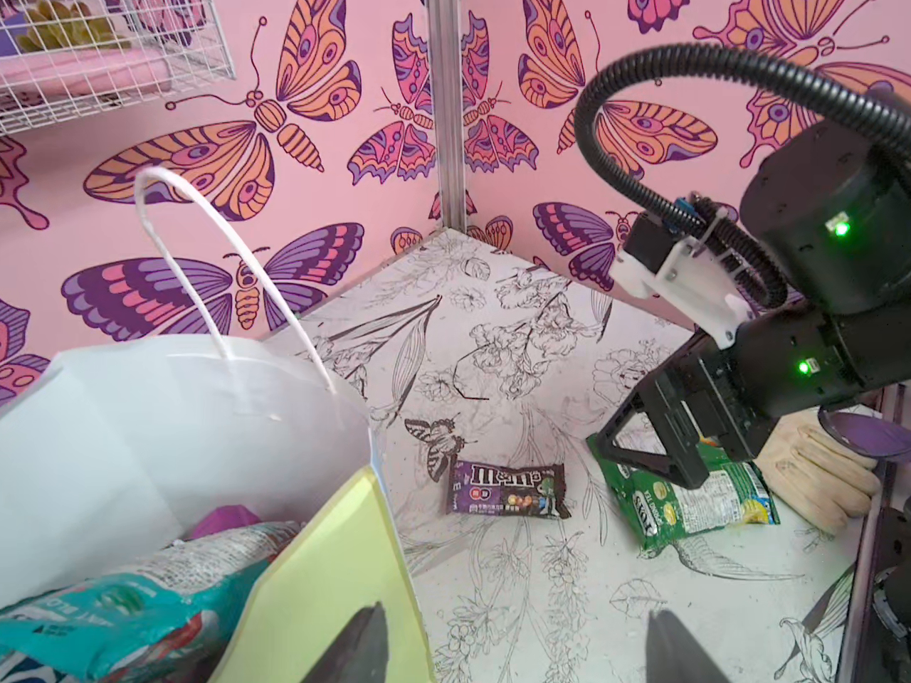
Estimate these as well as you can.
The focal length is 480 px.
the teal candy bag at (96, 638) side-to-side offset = Left: 141mm.
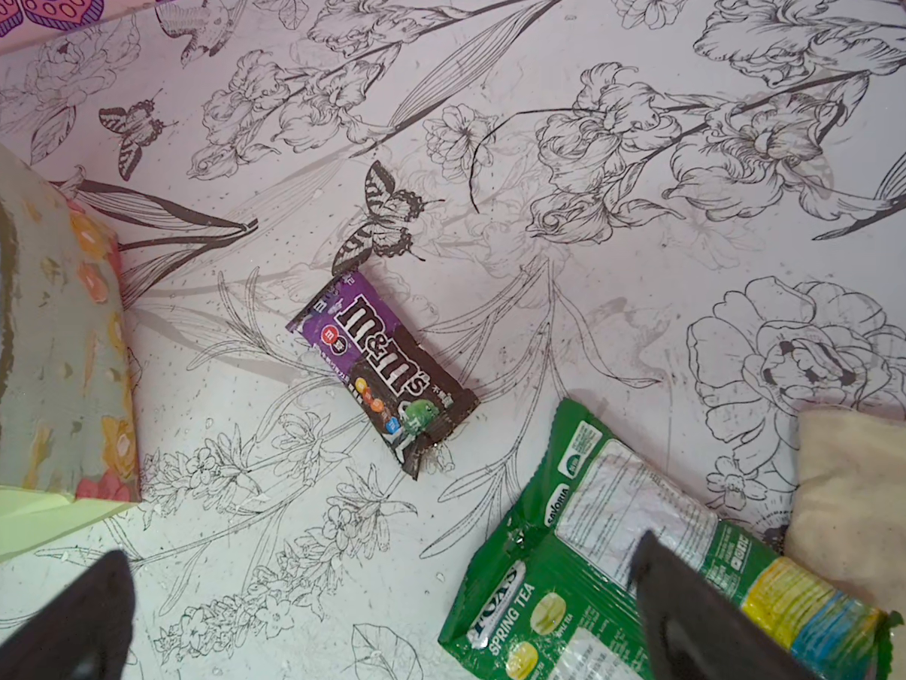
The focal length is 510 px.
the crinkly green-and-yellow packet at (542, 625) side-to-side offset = Right: 72mm.
